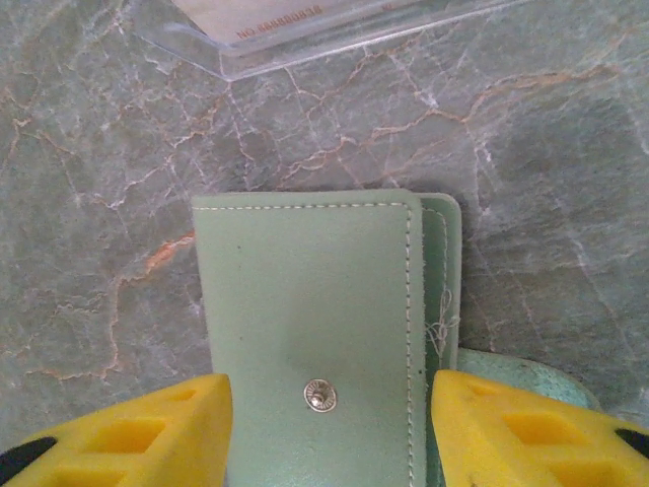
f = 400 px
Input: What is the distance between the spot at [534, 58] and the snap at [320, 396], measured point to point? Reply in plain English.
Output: ~9.9 cm
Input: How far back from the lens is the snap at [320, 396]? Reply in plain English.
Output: I'd estimate 10.9 cm.
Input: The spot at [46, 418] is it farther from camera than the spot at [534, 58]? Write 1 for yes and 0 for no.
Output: 1
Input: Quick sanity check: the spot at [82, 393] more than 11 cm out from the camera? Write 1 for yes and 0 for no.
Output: 1
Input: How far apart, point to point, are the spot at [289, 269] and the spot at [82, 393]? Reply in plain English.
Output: It comes to 17.1 cm.
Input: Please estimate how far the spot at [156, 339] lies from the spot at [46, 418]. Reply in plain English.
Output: About 12.6 cm, straight-line.
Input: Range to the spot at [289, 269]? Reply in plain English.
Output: About 10.4 cm from the camera.
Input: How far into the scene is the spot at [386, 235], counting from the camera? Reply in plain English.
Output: About 9.4 cm from the camera.
